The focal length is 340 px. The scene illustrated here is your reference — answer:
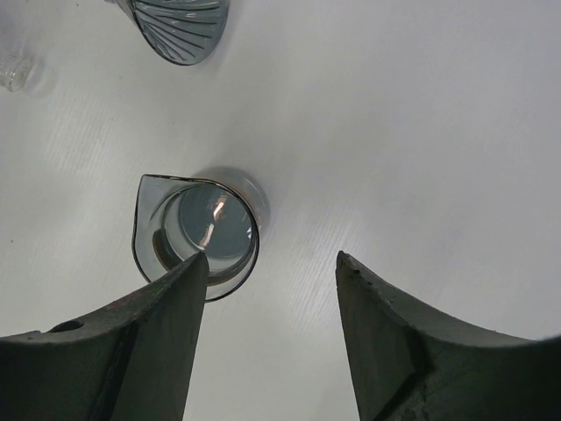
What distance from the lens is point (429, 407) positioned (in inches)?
2.56

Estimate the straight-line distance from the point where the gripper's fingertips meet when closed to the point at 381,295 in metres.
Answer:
0.06

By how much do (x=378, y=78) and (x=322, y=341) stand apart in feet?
0.84

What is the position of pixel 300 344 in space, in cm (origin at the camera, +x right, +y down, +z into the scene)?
(1.9, 12.8, 33.6)

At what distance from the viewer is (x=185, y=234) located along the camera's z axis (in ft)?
1.05

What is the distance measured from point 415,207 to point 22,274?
0.38 metres

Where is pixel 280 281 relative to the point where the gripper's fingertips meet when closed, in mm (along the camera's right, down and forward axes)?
(3, 45, 179)

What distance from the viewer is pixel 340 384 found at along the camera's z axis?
1.125 feet

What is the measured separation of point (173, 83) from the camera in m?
0.30

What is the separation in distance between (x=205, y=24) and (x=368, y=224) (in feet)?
0.76

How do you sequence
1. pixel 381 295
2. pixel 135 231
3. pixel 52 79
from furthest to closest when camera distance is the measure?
pixel 52 79 > pixel 135 231 > pixel 381 295

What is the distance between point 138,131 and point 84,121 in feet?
0.16

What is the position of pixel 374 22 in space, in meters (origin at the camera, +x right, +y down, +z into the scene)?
(0.085, -0.172, 0.307)

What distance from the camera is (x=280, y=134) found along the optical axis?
31.4 centimetres

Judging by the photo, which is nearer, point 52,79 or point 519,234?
point 52,79

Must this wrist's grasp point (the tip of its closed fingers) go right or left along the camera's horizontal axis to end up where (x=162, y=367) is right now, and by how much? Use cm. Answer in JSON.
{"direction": "left", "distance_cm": 2.7}

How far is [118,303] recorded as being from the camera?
8.9cm

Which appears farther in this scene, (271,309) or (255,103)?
(271,309)

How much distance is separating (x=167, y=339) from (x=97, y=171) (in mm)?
266

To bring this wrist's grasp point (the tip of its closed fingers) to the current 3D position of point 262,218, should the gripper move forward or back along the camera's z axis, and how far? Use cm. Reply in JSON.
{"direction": "forward", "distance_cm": 17.2}

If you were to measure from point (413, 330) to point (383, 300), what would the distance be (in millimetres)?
21

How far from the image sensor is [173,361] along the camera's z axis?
99 millimetres

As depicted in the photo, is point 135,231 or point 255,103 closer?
point 135,231

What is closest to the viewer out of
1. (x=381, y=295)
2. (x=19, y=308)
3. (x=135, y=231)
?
(x=381, y=295)

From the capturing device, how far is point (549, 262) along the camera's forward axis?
0.34m

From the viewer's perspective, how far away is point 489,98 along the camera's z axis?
12.56 inches

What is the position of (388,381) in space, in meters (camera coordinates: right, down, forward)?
(0.026, 0.040, 0.081)
